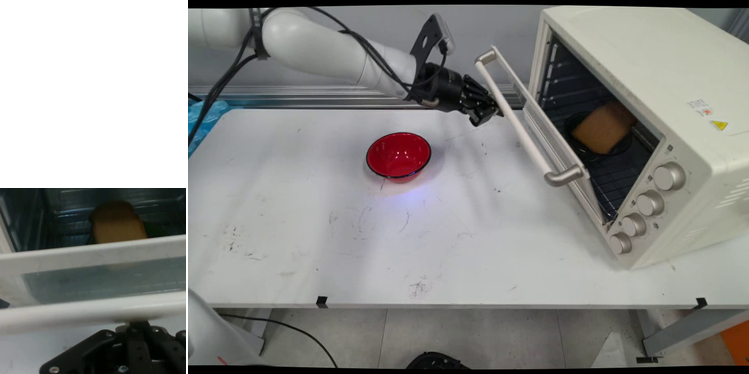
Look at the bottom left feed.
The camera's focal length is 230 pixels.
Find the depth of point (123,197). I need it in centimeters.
63.7
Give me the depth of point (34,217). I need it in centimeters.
48.8
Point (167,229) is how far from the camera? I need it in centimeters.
58.7
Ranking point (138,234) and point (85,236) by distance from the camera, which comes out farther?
point (85,236)
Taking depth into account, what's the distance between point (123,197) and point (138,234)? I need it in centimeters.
22.6
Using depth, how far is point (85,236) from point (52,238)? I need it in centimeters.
8.2
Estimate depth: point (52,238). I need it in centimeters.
59.7
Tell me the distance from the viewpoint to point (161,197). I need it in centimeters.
64.3
